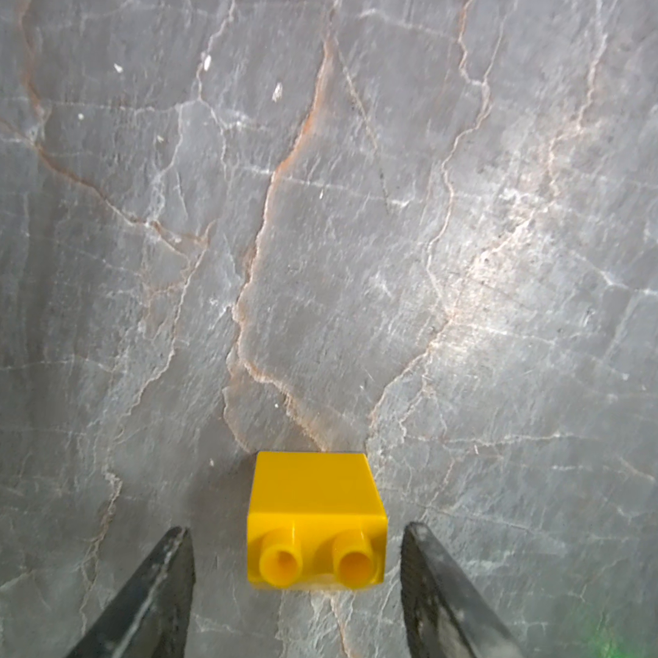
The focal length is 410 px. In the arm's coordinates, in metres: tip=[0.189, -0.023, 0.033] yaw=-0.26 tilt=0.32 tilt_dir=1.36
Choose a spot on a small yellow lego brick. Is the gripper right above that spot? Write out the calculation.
Small yellow lego brick: pixel (313, 520)
Where the gripper would land: (295, 553)
Offset right in the image ≈ 0.004 m
Offset up in the image ≈ 0.011 m
Image right, in the arm's axes = (cos(yaw), sin(yaw)) = (cos(-0.26), sin(-0.26)) = (0.966, -0.257)
Image up, in the arm's axes = (-sin(yaw), cos(yaw)) = (0.257, 0.966)
Move = offset right * image right + offset up * image up = 0.004 * (0.966, -0.257) + 0.011 * (0.257, 0.966) = (0.007, 0.010) m
Target = tip + move = (0.189, -0.023) + (0.007, 0.010) = (0.196, -0.013) m
Distance to move = sqrt(0.007^2 + 0.010^2) = 0.012 m
Lined up (within 0.02 m)? 0.012 < 0.02, so yes
